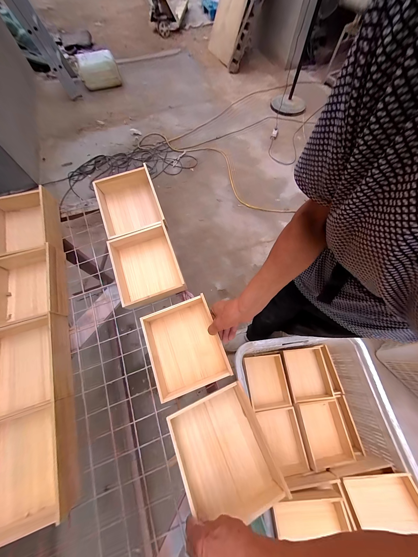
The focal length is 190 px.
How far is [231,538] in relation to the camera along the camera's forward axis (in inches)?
11.56

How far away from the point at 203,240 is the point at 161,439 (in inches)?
50.21

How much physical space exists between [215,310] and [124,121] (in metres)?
2.72

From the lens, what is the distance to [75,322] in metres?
0.59

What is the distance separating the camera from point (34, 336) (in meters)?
0.56

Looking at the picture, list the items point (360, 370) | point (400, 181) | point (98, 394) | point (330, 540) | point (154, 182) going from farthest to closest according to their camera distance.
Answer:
1. point (154, 182)
2. point (360, 370)
3. point (98, 394)
4. point (330, 540)
5. point (400, 181)

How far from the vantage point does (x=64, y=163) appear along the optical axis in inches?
73.37

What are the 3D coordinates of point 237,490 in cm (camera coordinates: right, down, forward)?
(6.2, 46.7, 41.8)

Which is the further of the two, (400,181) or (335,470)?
(335,470)

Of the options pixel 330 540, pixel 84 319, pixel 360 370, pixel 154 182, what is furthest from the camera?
pixel 154 182

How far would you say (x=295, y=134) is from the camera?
193.0 cm

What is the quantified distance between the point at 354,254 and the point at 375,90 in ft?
0.64

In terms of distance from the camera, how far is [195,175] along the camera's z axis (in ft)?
5.87

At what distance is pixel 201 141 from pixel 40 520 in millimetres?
2456

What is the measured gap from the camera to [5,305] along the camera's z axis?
0.59 meters

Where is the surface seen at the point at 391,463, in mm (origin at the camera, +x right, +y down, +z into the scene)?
(720, 731, 750)

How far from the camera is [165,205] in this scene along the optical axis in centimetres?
165.2

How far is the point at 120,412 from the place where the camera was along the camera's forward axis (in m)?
0.51

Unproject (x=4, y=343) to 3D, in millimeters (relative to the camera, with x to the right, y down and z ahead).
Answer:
(-585, 185, 542)

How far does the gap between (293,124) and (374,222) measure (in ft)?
7.95

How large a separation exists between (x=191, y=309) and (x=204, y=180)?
1.53 meters

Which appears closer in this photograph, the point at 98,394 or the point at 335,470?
the point at 98,394
